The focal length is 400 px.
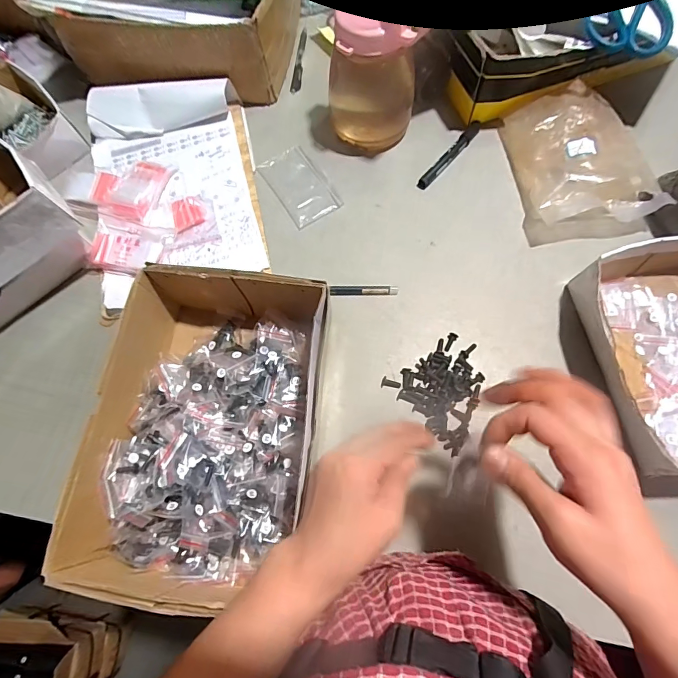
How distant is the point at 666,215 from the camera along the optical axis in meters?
0.496

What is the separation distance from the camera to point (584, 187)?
0.506 metres

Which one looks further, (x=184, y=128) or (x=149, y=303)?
(x=184, y=128)

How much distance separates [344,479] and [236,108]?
22.68 inches

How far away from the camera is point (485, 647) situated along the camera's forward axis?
26.7 centimetres

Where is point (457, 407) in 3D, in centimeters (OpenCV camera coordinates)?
(13.4, 7.8, 44.7)

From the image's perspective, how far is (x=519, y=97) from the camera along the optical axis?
572 mm

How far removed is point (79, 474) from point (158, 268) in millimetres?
210

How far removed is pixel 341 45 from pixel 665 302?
49.0 cm

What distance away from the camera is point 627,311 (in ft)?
1.574

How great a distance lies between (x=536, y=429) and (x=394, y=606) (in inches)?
6.61

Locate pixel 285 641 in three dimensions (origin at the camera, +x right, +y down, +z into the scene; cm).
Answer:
(-3.6, 20.5, 26.9)

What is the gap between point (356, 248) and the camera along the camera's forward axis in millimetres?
525

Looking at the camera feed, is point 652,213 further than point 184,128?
No

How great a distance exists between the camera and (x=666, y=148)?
1.836 ft

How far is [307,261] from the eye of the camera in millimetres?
522

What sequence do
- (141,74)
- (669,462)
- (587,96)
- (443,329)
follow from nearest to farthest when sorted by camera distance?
(669,462), (443,329), (587,96), (141,74)

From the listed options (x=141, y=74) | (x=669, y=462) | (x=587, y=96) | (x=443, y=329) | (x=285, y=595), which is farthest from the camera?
(x=141, y=74)

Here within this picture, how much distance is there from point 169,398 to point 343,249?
28.1cm

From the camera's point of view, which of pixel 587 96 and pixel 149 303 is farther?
pixel 587 96

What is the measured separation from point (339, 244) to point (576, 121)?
35.5 centimetres

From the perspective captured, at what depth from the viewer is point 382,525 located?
0.962 feet

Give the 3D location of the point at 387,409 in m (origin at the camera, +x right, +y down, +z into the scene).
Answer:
(0.056, 0.082, 0.458)
